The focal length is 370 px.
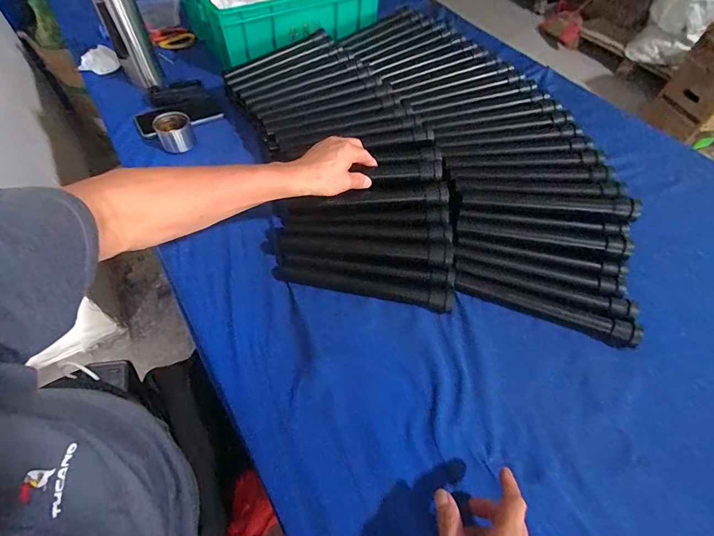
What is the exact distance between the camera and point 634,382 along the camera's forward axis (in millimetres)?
464

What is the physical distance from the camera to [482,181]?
594mm

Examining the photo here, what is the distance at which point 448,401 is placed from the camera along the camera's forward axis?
44.9cm

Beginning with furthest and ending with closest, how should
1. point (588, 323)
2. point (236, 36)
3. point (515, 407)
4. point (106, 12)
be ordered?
point (236, 36), point (106, 12), point (588, 323), point (515, 407)

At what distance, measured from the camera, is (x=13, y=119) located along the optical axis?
130.4 centimetres

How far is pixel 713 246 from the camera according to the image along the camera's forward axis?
1.921 feet

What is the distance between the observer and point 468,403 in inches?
17.73

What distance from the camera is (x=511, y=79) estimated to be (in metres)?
0.715

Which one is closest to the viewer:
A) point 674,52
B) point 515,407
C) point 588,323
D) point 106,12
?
point 515,407

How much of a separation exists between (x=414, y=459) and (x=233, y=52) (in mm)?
868

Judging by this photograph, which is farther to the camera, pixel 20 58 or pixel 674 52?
pixel 674 52

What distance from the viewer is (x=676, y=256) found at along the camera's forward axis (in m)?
0.581

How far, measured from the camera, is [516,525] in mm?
309

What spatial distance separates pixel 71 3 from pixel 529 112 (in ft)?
4.678

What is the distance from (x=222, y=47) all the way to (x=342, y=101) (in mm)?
343

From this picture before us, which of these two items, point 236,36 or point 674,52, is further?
point 674,52

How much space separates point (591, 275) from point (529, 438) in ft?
0.844

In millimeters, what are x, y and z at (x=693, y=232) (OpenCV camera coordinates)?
(552, -58, 601)

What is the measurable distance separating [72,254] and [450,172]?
0.513 m

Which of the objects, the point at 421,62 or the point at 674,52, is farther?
the point at 674,52

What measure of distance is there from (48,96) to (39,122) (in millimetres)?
99

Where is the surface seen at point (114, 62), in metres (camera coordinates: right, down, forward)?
(-0.546, -0.463, 0.826)

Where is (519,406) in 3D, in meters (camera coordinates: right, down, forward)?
(0.199, 0.170, 0.450)
